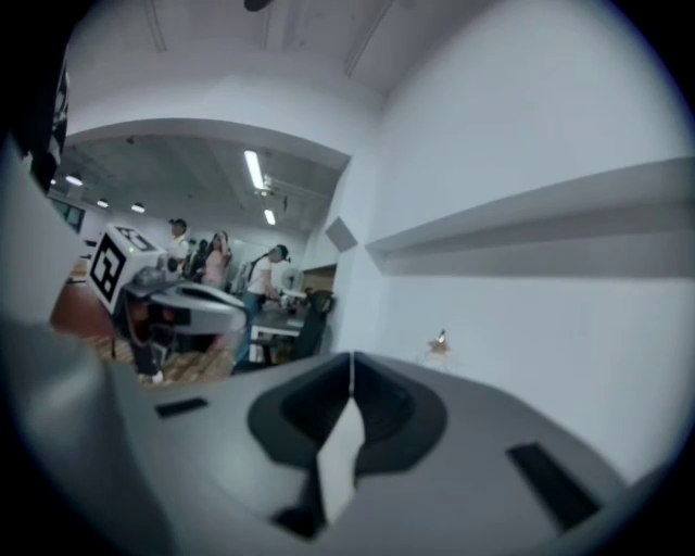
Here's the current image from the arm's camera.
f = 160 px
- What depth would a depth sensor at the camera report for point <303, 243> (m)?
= 6.72
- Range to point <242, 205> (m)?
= 5.48
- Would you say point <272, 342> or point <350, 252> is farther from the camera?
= point <272, 342>
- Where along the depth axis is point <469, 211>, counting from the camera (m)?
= 0.36
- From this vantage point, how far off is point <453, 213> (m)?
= 0.39
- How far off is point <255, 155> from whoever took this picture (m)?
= 1.98
